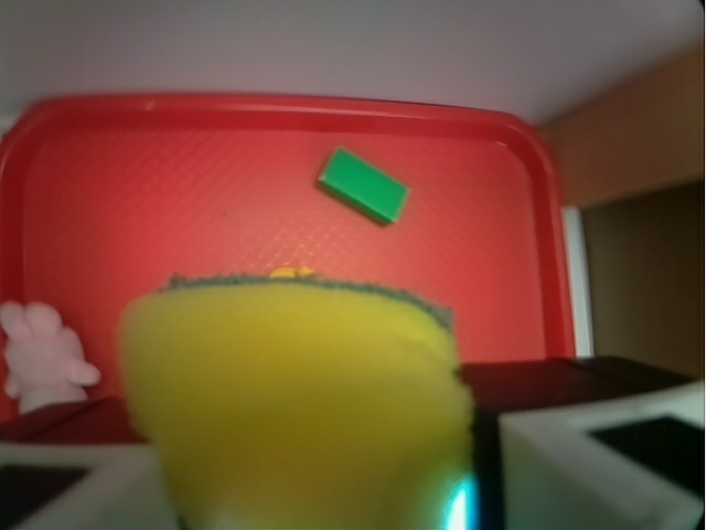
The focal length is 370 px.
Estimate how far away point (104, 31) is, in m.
0.169
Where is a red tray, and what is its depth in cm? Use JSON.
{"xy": [128, 192], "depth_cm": 22.6}
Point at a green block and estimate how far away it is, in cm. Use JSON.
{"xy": [359, 184], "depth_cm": 24.7}
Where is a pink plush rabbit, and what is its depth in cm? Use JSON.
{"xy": [50, 372], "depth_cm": 18.6}
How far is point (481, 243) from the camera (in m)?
0.280
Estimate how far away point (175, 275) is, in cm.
23.0
